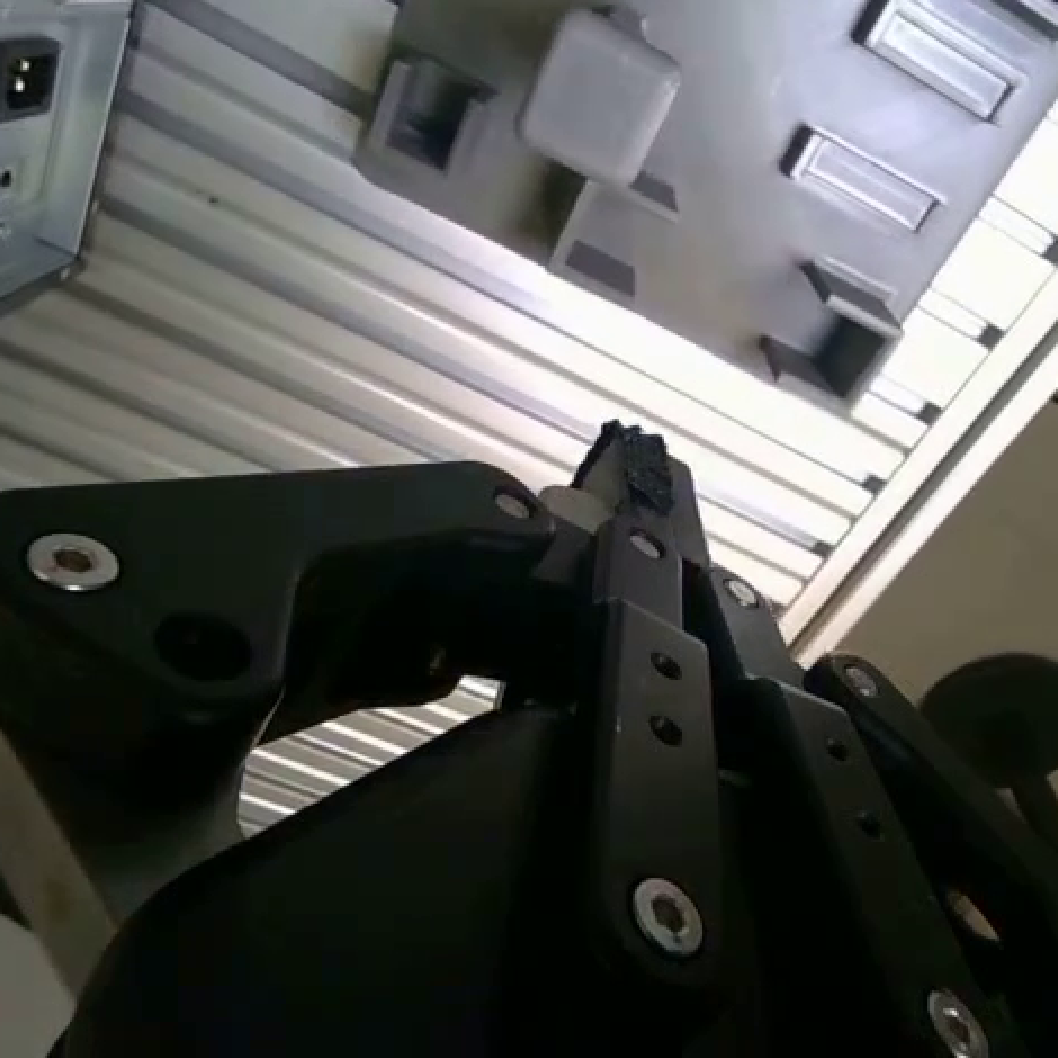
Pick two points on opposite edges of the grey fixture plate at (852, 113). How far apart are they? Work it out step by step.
Real span ≈ 23.1 cm
Opposite edges: (368, 175), (1000, 175)
Span in pixels = 1000 - 368 = 632 px
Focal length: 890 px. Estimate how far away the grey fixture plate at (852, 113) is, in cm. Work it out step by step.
Depth = focal length * real span / span in pixels = 890 * 23.1 / 632 = 32.5 cm
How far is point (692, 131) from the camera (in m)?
0.315
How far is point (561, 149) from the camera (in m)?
0.192
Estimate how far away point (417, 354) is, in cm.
36.9
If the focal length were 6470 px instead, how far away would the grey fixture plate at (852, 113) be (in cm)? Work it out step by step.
Depth = focal length * real span / span in pixels = 6470 * 23.1 / 632 = 236.5 cm
